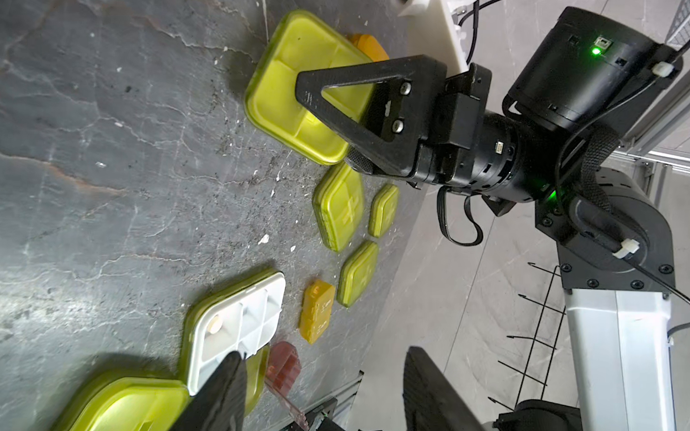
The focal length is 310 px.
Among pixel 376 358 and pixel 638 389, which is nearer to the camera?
pixel 638 389

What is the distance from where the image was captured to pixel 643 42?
0.183m

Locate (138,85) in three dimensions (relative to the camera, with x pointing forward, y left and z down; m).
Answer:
(0.132, 0.093, -0.055)

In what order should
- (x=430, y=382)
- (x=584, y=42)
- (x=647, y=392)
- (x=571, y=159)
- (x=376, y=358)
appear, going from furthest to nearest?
1. (x=376, y=358)
2. (x=647, y=392)
3. (x=571, y=159)
4. (x=584, y=42)
5. (x=430, y=382)

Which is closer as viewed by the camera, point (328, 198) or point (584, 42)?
point (584, 42)

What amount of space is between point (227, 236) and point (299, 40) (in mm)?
129

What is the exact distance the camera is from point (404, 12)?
8.04 inches

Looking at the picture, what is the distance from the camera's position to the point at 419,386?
9.1 cm

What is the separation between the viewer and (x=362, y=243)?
19.48 inches

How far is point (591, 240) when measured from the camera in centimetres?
22.1

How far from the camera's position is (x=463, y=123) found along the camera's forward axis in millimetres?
170

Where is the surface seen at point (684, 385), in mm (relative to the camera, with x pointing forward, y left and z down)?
(705, -681, 319)

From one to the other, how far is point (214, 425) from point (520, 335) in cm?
84.6

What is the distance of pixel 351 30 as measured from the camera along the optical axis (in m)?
0.273

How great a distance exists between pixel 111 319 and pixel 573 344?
0.331 metres

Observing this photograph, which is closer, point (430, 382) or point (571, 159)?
point (430, 382)

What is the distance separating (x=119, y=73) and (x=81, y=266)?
83mm

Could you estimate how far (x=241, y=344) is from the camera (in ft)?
0.786

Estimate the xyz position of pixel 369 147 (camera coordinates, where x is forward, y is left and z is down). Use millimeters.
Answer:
(176, -14, -37)

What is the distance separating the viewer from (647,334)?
24.9 cm

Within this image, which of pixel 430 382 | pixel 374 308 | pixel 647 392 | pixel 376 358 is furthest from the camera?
pixel 376 358

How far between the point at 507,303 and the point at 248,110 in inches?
31.70

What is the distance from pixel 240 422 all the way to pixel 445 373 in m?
0.811
